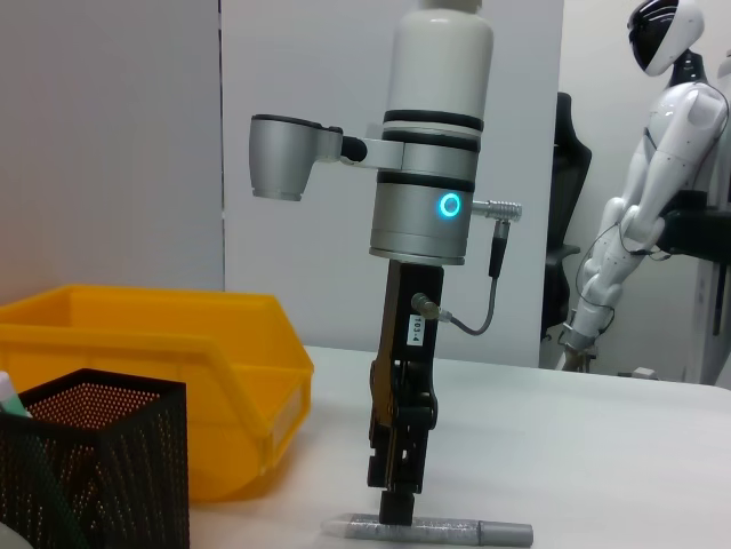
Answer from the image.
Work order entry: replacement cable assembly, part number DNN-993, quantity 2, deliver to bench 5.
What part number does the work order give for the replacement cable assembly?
DNN-993
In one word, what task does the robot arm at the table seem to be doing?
Grasping
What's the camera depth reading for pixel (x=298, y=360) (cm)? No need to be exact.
57 cm.
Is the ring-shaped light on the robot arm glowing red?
No, it isn't.
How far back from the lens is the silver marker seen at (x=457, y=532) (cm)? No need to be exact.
43 cm.
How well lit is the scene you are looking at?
The scene is brightly and fairly evenly lit, with only soft shadows.
